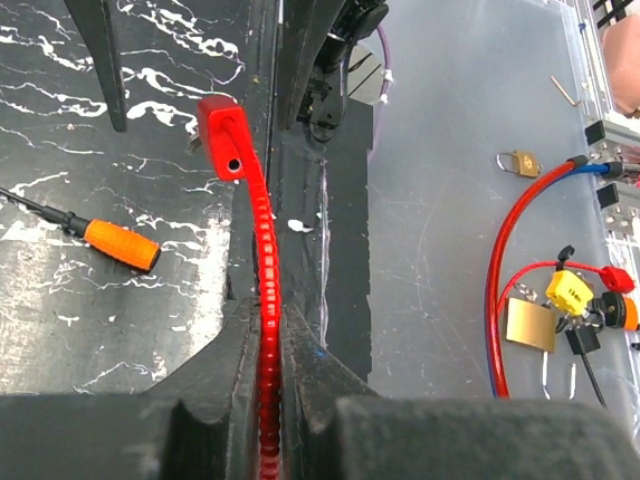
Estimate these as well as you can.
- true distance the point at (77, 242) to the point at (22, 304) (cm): 6.8
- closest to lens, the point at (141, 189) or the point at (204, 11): point at (141, 189)
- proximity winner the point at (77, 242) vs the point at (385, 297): point at (77, 242)
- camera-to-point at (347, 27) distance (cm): 49.9
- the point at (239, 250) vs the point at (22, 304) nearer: point at (22, 304)
